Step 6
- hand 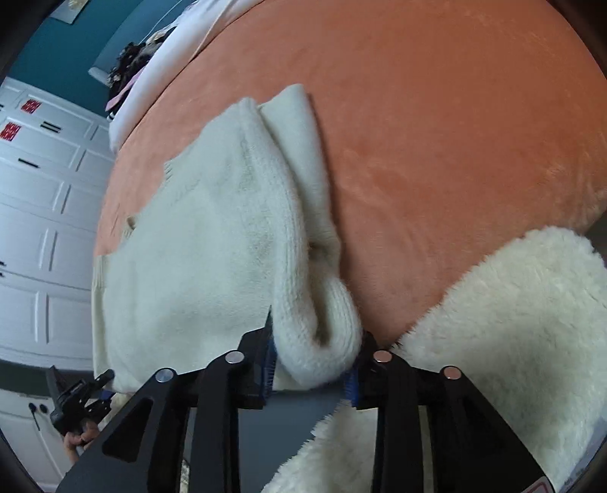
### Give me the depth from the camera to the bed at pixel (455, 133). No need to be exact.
Somewhere near 11 centimeters.

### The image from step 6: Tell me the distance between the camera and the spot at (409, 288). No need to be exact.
Around 11 centimeters.

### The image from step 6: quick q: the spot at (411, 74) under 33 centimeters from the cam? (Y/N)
Y.

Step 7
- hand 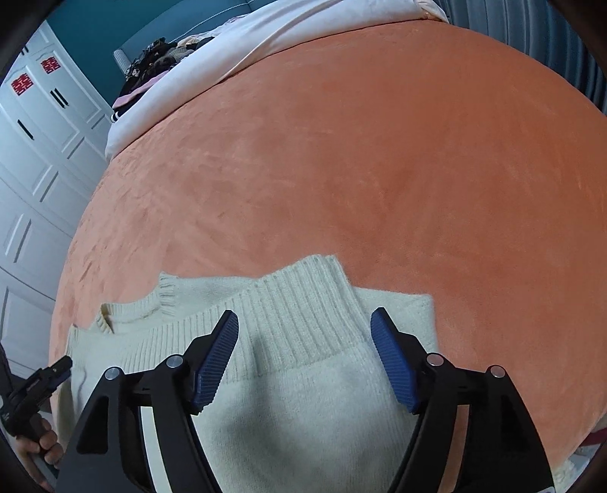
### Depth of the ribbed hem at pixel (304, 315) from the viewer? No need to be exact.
The camera is 15 centimeters from the ribbed hem at pixel (304, 315).

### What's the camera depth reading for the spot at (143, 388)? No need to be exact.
Looks like 6 centimeters.

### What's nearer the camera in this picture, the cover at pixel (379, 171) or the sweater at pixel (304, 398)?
It's the sweater.

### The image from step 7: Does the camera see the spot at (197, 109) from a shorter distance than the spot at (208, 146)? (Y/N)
N.

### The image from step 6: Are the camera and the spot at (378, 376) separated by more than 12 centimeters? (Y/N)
N.

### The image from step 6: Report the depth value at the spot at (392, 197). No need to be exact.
Looks like 12 centimeters.

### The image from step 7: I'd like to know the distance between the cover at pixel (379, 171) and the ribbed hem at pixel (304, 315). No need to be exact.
Just about 14 centimeters.

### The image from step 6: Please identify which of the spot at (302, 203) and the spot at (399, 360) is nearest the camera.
The spot at (399, 360) is closer to the camera.

